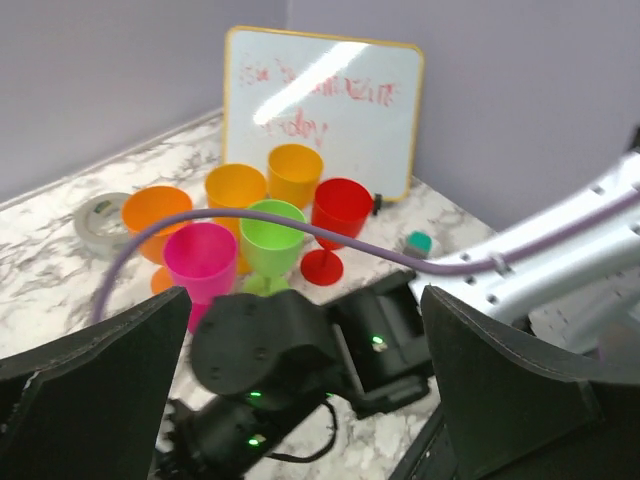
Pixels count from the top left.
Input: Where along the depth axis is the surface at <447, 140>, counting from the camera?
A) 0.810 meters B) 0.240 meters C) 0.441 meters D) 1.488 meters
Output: A
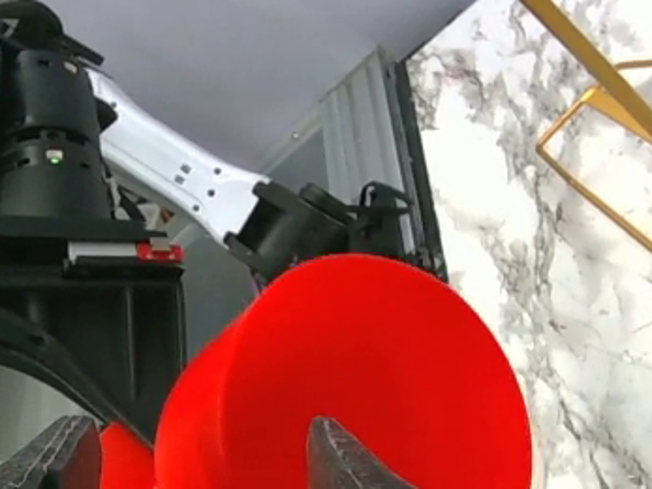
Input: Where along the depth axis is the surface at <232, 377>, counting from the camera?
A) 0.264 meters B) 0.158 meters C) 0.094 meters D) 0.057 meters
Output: B
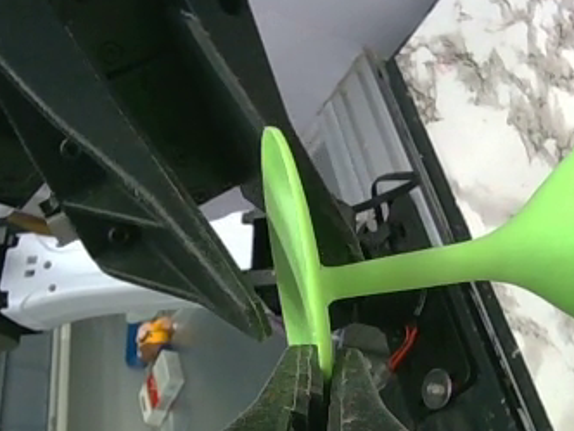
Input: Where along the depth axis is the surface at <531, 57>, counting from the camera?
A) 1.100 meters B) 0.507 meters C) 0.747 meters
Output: B
